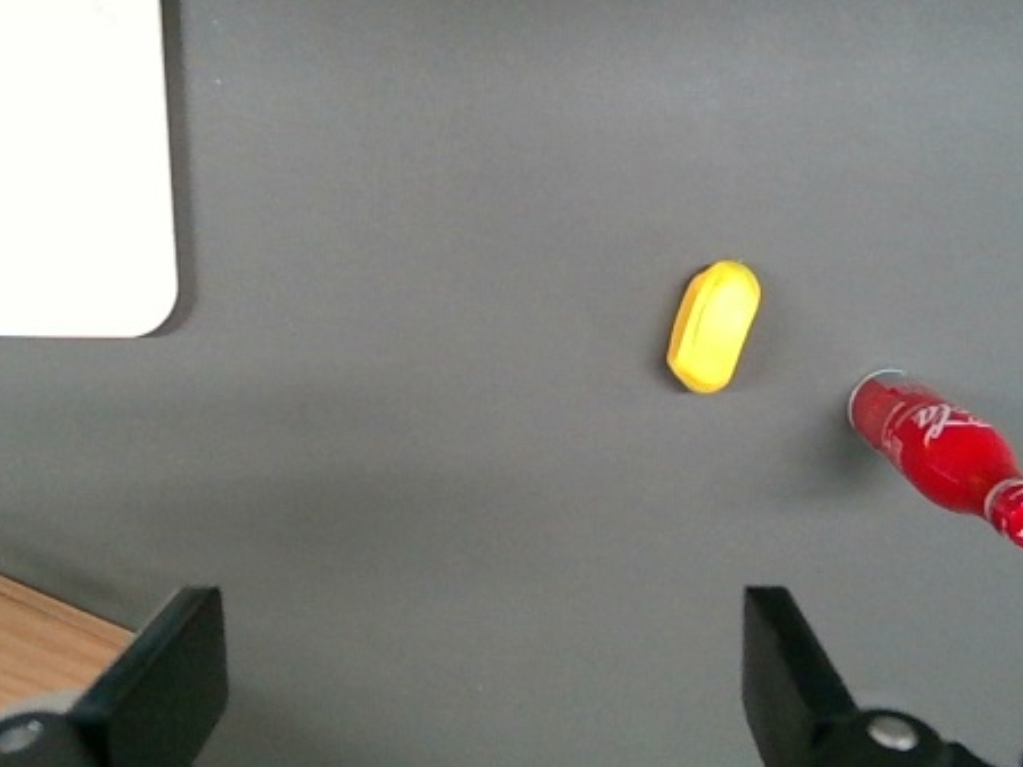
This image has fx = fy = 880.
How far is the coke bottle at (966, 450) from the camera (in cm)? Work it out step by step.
True size ~ 5.2 cm
Endpoints: (932, 502), (985, 422)
Size in pixels = sqrt((985 - 932)**2 + (502 - 422)**2) = 96 px
Depth = focal length * true size / size in pixels = 880 * 5.2 / 96 = 47.7 cm
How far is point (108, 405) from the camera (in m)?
0.581
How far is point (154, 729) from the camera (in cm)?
11.5
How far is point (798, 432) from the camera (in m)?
0.586
